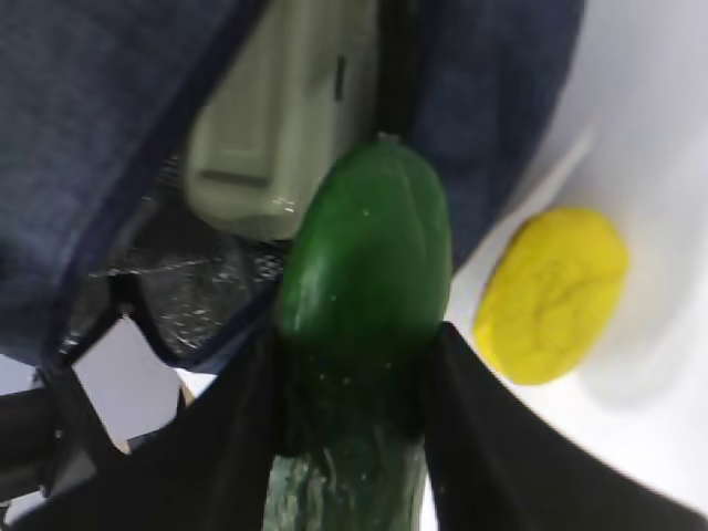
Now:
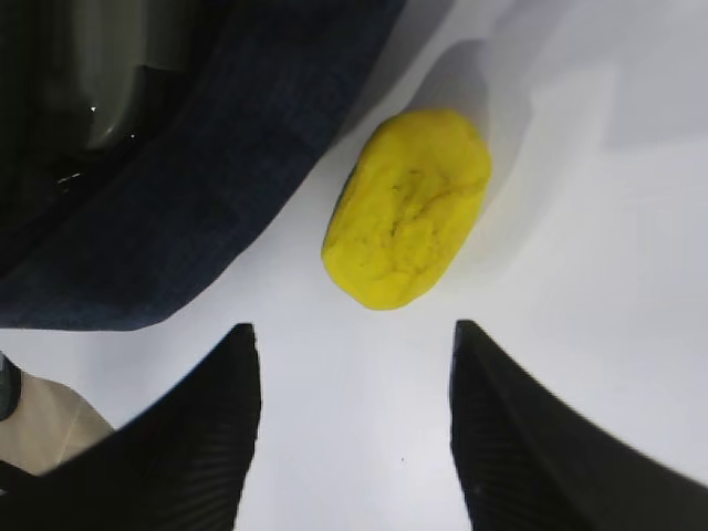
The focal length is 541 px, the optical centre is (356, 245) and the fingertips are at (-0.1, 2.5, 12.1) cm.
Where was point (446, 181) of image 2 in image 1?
[584, 272]
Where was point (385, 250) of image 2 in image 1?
[529, 331]
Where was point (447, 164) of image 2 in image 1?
[585, 257]
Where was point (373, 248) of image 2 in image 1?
[518, 328]
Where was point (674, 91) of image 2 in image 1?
out of view
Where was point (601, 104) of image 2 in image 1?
out of view
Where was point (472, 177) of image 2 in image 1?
[609, 269]
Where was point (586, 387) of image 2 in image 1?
out of view
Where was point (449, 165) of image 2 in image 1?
[587, 258]
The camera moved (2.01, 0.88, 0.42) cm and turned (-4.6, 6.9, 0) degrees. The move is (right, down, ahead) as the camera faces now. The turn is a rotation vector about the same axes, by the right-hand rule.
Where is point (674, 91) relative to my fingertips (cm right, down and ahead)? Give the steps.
In image 1: out of view, so can't triangulate
Depth ≈ 18.1 cm
Right of the camera = (x - centre x) · depth / focal length = (674 - 356) · 18.1 / 541 = 10.6 cm
Down from the camera = (y - centre y) · depth / focal length = (91 - 245) · 18.1 / 541 = -5.2 cm
From the fingertips = (right, down, depth) - fingertips = (10.6, -5.2, 18.1) - (-0.1, 2.5, 12.1) = (10.7, -7.7, 6.0) cm
Between the fingers? no
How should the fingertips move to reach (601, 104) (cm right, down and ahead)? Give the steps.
In image 1: out of view, so can't triangulate
Depth ≈ 19.3 cm
Right of the camera = (x - centre x) · depth / focal length = (601 - 356) · 19.3 / 541 = 8.7 cm
Down from the camera = (y - centre y) · depth / focal length = (104 - 245) · 19.3 / 541 = -5.0 cm
From the fingertips = (right, down, depth) - fingertips = (8.7, -5.0, 19.3) - (-0.1, 2.5, 12.1) = (8.8, -7.5, 7.2) cm
Between the fingers? no
